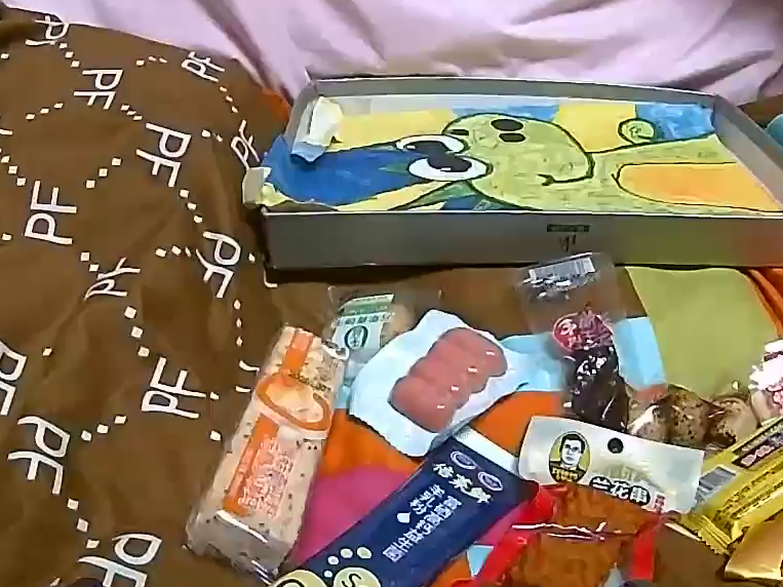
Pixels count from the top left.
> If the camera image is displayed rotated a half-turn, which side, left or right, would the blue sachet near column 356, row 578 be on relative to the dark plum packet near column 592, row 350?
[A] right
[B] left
A
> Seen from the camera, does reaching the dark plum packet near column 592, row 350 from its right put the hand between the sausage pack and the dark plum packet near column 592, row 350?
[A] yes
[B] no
B
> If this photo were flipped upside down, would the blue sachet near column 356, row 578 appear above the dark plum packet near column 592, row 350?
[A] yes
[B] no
A
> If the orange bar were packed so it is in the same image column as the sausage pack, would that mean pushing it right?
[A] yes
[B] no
A
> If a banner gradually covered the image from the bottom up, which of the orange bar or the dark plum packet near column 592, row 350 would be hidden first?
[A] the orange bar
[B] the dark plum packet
A
